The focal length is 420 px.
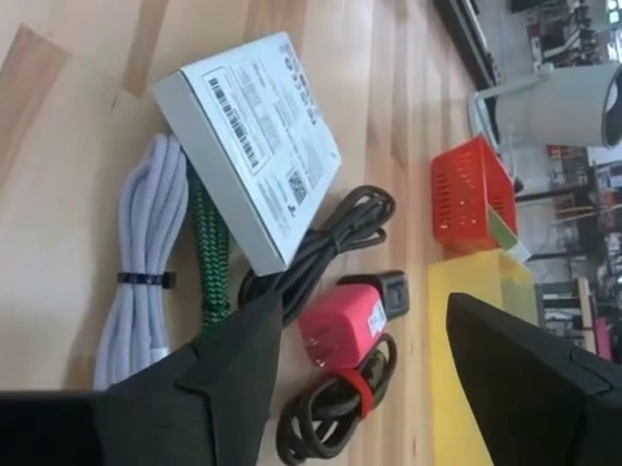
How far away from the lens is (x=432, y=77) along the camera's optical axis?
0.494 m

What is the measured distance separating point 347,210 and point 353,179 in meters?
0.054

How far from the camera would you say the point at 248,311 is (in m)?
0.092

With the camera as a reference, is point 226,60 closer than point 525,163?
Yes

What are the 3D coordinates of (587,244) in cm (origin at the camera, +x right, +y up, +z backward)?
(198.9, -7.9, -292.1)

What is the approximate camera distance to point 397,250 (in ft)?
1.150

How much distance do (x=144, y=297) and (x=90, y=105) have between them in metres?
0.073

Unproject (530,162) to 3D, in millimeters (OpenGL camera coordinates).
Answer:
(1822, 585, -3400)

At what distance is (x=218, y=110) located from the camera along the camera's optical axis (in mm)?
151

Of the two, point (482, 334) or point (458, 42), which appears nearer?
point (482, 334)

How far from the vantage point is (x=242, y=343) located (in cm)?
7.5

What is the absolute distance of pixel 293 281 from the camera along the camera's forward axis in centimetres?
19.9

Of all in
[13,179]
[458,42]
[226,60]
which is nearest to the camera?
[13,179]

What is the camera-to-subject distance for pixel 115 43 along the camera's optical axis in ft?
0.544

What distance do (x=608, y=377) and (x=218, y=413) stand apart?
5.9 centimetres

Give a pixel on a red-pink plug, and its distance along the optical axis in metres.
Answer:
[338, 330], 0.218 metres

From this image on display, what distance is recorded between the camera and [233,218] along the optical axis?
165 millimetres

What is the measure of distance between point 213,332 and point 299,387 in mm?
161

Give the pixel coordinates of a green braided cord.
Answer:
(209, 259)

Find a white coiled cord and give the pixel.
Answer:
[138, 278]
